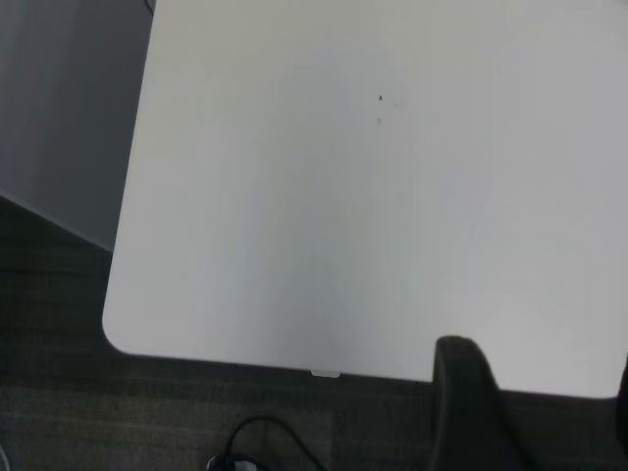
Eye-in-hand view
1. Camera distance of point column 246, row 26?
about 55.3 centimetres
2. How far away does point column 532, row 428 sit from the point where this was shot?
about 120.0 centimetres
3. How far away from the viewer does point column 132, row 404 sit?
about 131.8 centimetres
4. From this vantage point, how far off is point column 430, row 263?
about 48.6 centimetres
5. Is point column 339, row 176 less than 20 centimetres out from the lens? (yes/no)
no
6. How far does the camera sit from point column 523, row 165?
about 49.7 centimetres
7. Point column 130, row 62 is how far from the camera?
about 113.5 centimetres
